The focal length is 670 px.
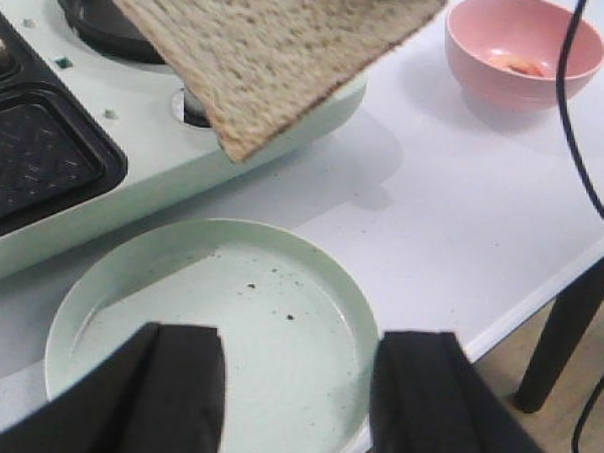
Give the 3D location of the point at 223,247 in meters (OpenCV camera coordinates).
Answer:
(-0.052, 0.014, 0.444)

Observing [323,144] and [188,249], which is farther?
[323,144]

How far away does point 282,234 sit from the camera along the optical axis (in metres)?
0.44

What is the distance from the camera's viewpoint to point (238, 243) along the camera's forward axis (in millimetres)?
446

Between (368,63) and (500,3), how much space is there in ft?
1.32

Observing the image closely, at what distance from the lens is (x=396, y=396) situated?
0.318 feet

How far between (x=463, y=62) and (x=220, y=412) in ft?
1.63

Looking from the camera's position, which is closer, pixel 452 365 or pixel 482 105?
pixel 452 365

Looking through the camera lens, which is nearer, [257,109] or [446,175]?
[257,109]

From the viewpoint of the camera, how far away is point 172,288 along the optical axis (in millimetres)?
420

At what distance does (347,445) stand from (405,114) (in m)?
0.32

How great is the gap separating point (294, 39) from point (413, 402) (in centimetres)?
18.4

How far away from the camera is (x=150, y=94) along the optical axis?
0.46 metres

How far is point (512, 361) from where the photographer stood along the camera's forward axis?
129.2 cm

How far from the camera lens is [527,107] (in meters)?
0.55

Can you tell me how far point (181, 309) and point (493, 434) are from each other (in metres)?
0.34

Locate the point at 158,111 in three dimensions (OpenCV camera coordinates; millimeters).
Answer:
(-95, -76, 450)

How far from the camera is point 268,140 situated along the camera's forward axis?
0.25 m

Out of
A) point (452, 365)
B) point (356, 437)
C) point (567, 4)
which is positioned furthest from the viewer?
point (567, 4)

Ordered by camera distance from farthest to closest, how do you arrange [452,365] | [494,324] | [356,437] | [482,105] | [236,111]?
1. [482,105]
2. [494,324]
3. [356,437]
4. [236,111]
5. [452,365]

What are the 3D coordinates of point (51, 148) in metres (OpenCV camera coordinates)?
(-0.155, -0.048, 0.421)

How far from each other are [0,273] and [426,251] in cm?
26.9

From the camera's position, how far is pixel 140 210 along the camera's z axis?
0.42m
